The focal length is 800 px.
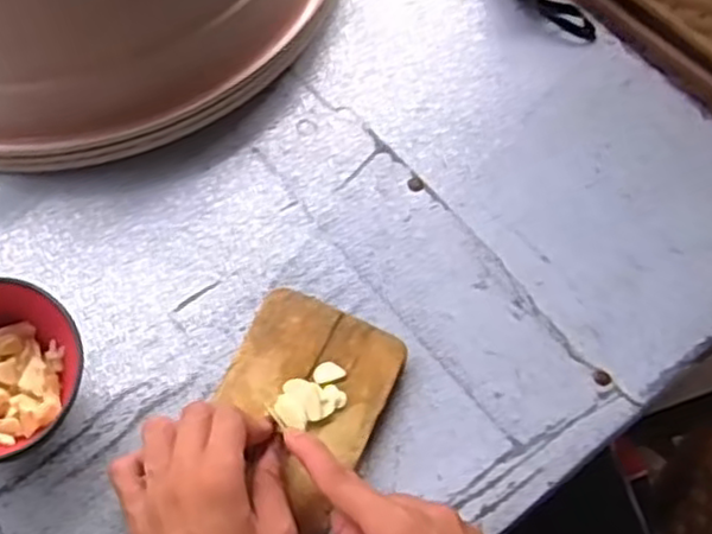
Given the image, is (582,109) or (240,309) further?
(582,109)

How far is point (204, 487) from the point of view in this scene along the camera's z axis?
0.393 metres

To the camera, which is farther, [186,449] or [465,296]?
[465,296]

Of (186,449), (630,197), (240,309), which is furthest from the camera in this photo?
(630,197)

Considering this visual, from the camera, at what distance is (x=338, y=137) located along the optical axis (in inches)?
22.57

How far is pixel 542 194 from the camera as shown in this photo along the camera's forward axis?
0.573m

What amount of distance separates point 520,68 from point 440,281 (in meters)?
0.187

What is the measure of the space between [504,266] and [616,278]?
0.073m

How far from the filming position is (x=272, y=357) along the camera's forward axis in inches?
18.96

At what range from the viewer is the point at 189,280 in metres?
0.512

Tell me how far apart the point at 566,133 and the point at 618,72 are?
64 mm

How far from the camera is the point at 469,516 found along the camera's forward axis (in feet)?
1.548

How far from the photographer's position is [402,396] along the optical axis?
0.501 metres

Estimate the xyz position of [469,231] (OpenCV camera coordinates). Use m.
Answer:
(0.071, -0.021, 0.553)

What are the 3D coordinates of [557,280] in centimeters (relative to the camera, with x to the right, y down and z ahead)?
(12.6, 1.1, 54.9)

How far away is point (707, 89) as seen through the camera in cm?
66.6

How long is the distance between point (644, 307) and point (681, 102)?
16.2cm

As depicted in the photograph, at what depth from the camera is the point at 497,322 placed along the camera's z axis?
1.729 ft

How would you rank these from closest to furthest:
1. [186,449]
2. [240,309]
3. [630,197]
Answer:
[186,449] < [240,309] < [630,197]

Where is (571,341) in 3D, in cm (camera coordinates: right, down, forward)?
(13.1, 4.9, 52.9)

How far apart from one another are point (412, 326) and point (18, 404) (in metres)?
0.248

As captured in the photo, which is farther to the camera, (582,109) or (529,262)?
(582,109)

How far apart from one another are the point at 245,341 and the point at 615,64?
341mm
